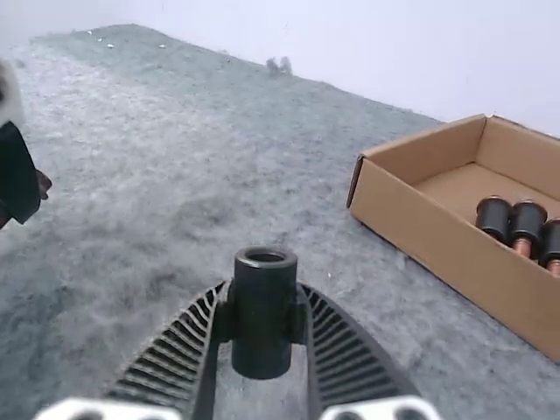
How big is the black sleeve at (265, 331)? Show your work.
Real size ≈ 4.0 cm
Endpoints: (265, 247), (265, 379)
Size in the image = 379 - 247 = 132 px
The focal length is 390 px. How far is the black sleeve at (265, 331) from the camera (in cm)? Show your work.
Depth = focal length * real size / size in the image = 390 * 4.0 / 132 = 11.8 cm
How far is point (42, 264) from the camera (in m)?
0.201
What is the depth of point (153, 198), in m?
0.255
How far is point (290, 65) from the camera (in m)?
0.478
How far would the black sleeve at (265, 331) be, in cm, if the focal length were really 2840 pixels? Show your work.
Depth = focal length * real size / size in the image = 2840 * 4.0 / 132 = 86.1 cm
